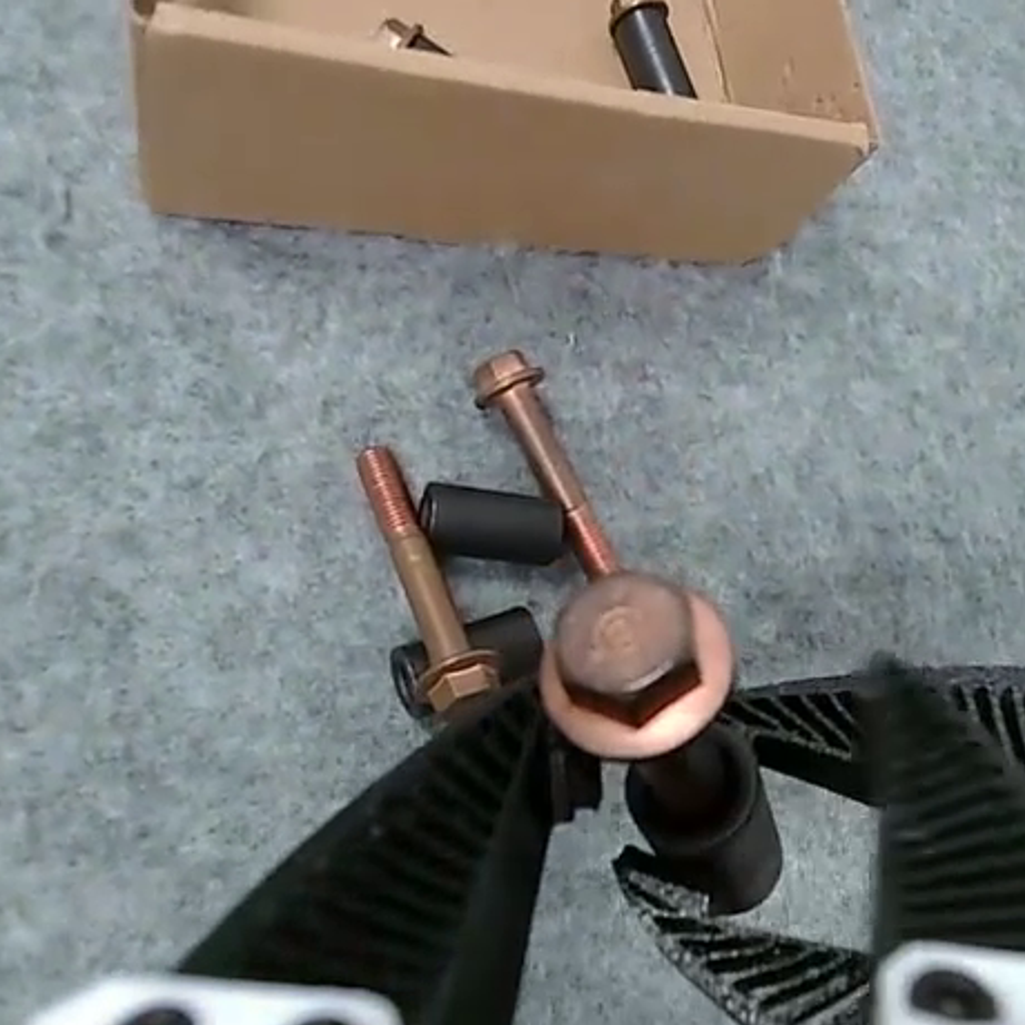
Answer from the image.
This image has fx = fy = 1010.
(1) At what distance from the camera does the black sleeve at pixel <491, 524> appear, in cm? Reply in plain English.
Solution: In camera coordinates, the black sleeve at pixel <491, 524> has a depth of 24.7cm.
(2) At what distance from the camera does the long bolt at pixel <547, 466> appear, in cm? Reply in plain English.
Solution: In camera coordinates, the long bolt at pixel <547, 466> has a depth of 26.4cm.
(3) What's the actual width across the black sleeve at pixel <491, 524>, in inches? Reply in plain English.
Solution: A gripper closing on the black sleeve at pixel <491, 524> needs an opening of about 0.7in.
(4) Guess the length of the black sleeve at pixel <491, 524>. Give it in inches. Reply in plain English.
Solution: From one end to the other, the black sleeve at pixel <491, 524> is roughly 1.4in.
